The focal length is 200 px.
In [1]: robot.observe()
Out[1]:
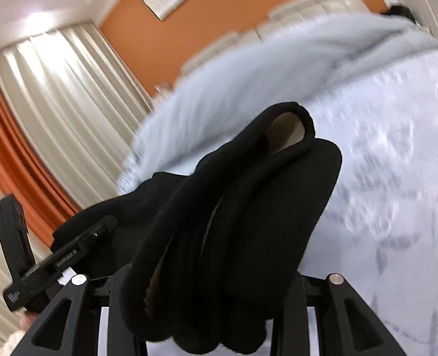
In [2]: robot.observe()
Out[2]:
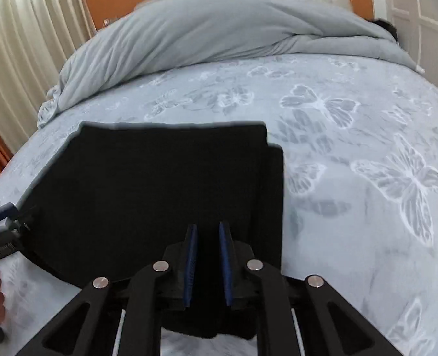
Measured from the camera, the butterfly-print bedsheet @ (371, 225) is 13.6 centimetres away.
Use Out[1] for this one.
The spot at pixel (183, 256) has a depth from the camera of 7.1 centimetres.
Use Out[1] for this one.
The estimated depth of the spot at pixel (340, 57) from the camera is 50.0 centimetres.
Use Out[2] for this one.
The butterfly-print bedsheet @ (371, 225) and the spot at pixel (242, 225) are 12.0 centimetres apart.
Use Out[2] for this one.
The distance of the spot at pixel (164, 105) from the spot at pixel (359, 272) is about 41.3 centimetres.
